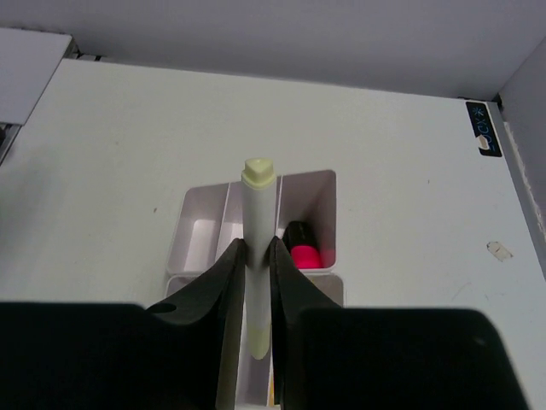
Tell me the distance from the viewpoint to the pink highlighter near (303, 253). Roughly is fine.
Roughly 12 in.

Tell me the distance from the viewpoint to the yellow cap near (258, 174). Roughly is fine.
Roughly 5 in.

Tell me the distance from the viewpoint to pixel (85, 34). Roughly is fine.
Roughly 22 in.

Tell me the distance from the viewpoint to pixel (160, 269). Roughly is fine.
Roughly 15 in.

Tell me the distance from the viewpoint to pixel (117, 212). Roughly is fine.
Roughly 16 in.

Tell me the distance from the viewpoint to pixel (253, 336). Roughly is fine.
Roughly 7 in.

